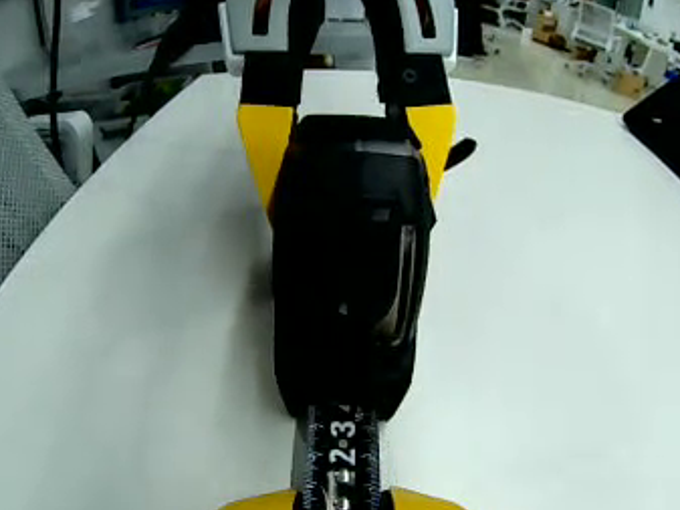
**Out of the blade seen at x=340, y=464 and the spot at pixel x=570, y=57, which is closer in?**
the blade seen at x=340, y=464

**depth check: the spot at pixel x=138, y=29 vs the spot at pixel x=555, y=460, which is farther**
the spot at pixel x=138, y=29

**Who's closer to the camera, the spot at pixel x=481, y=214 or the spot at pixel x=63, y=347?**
the spot at pixel x=63, y=347

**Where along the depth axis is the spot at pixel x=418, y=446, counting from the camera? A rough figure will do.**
roughly 136 mm

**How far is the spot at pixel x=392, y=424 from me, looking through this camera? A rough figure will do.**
roughly 143 mm

